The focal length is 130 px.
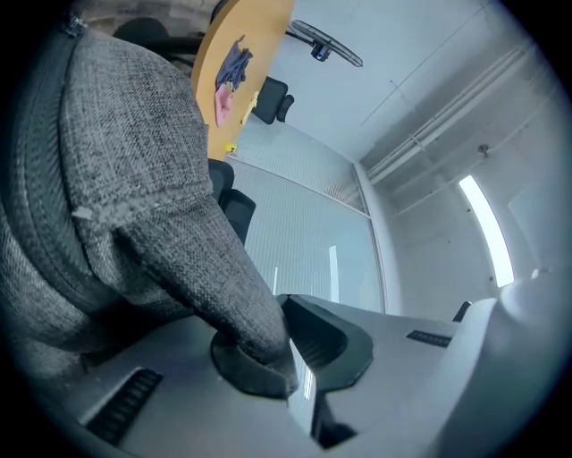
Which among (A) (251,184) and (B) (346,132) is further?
(B) (346,132)

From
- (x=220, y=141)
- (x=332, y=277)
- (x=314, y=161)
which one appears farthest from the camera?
(x=314, y=161)

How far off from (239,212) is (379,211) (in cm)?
185.9

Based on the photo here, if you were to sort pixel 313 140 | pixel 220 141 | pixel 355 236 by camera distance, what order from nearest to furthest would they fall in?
pixel 220 141
pixel 355 236
pixel 313 140

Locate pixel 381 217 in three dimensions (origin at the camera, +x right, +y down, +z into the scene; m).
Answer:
(1.280, -0.134, 1.614)

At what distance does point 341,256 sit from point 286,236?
1.682ft

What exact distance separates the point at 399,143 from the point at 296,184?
2249 millimetres

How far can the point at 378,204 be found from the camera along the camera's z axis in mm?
1739

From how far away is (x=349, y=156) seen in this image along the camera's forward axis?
200.1 centimetres

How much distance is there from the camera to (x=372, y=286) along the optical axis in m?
1.089

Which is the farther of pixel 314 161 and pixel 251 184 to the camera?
pixel 314 161

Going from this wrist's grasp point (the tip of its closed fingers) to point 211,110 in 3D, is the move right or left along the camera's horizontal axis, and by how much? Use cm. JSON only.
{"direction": "left", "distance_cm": 25.2}

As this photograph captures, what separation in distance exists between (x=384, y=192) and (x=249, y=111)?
2.432 metres

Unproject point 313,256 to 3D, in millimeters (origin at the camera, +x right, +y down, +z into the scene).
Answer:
(185, 201, 923)

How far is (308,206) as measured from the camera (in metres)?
1.081

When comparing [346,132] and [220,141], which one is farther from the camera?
[346,132]

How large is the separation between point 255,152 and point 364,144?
1.844m

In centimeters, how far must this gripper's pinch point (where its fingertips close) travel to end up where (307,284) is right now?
79.0

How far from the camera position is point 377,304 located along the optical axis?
1.042 metres

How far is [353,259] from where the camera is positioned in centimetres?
109.7

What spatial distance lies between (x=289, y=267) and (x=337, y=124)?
198.1 cm

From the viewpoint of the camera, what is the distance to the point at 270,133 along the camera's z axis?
1260 mm

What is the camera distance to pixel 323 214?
1.122 metres

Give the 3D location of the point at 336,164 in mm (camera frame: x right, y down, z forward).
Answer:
(661, -848, 1644)

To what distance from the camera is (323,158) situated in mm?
1528

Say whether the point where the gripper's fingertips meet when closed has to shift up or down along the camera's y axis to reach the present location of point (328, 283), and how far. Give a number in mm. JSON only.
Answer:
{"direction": "down", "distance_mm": 341}

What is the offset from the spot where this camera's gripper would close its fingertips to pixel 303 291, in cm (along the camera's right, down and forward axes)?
(9.5, 34.4, 68.3)
